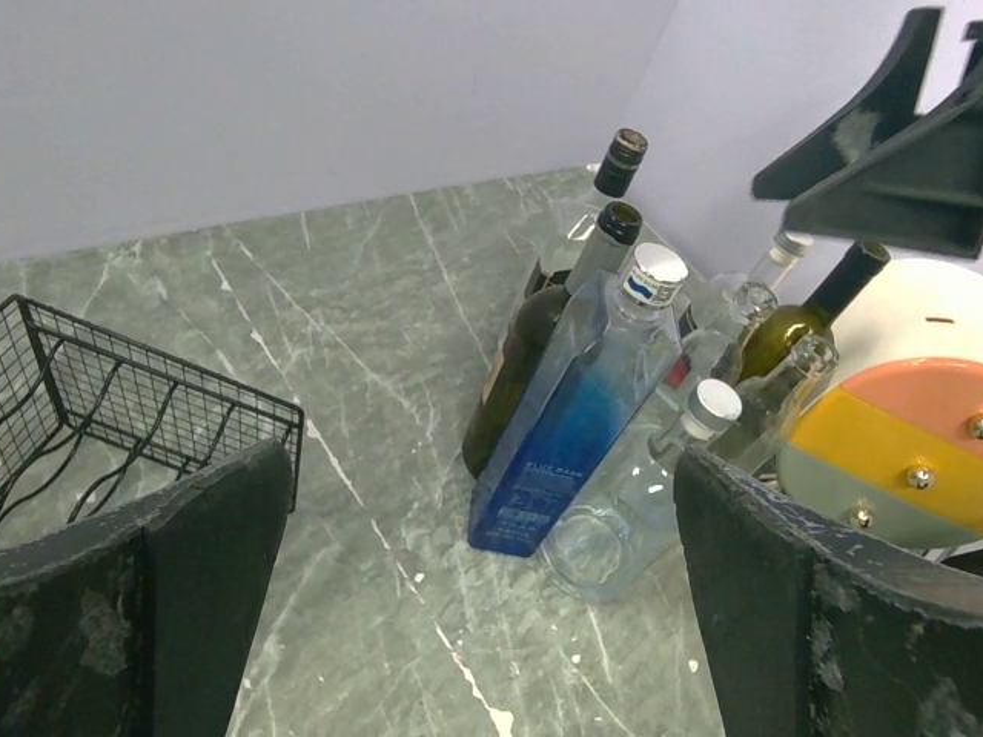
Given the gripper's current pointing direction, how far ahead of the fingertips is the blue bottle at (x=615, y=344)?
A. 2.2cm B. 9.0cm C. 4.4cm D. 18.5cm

D. 18.5cm

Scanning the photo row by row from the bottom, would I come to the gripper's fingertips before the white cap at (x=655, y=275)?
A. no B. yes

B. yes

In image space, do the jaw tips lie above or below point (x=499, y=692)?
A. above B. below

A. above

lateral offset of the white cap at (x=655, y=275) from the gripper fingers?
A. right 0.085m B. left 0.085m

A. right 0.085m

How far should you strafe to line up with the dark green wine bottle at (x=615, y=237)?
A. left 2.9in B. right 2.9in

B. right 2.9in

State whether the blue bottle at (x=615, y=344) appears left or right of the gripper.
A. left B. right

B. right

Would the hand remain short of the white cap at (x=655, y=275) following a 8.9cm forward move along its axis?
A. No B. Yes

B. Yes

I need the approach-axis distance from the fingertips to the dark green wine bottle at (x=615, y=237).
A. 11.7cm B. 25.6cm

B. 25.6cm

